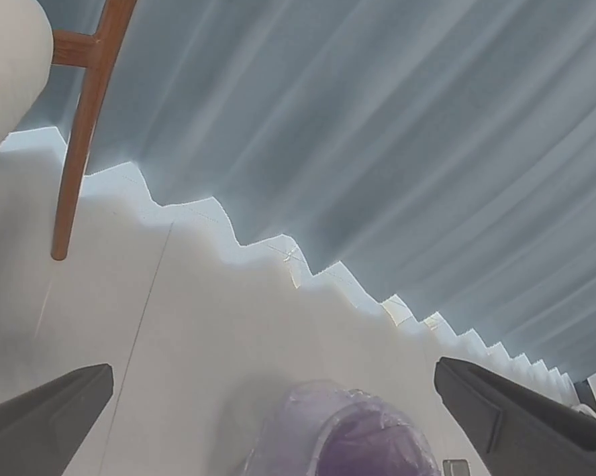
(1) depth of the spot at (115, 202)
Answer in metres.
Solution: 0.639 metres.
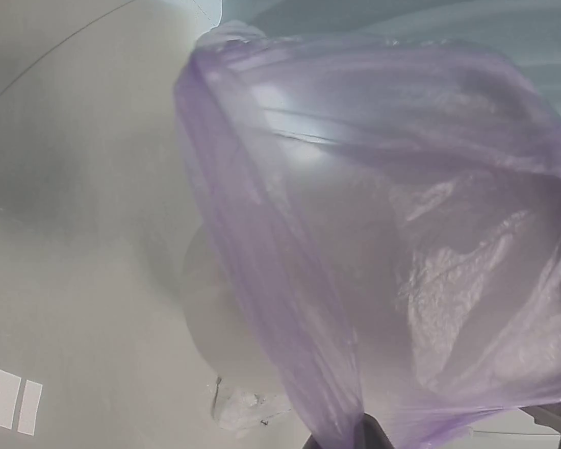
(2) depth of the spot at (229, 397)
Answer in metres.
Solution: 0.348 metres.
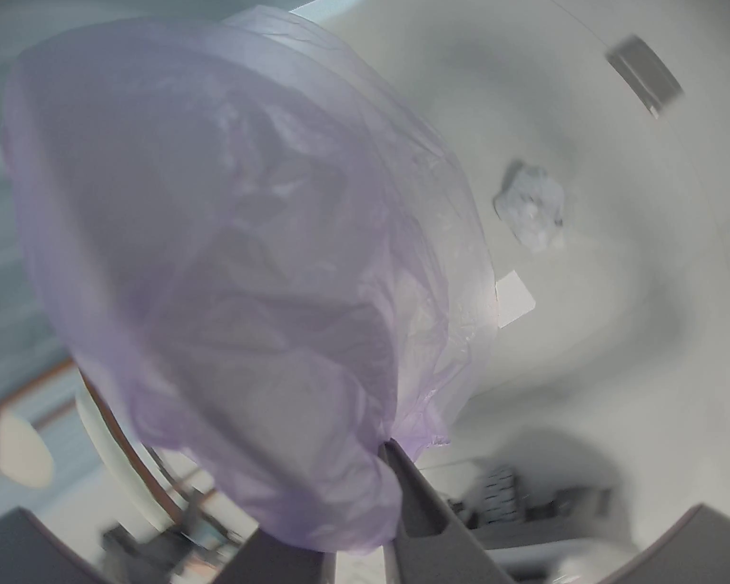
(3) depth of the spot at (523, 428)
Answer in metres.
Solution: 0.384 metres.
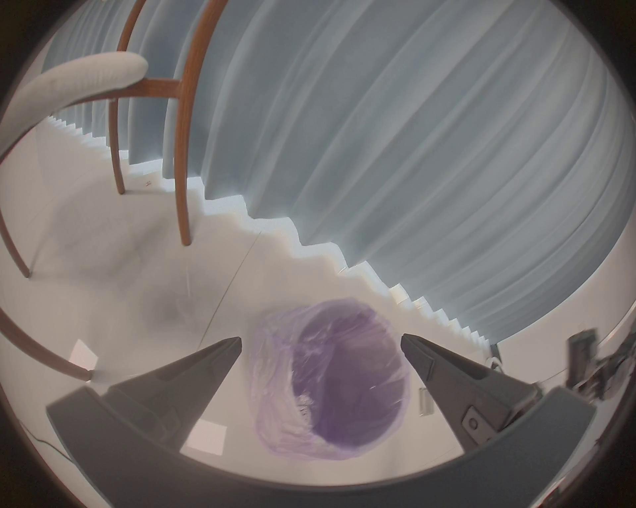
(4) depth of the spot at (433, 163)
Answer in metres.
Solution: 0.385 metres.
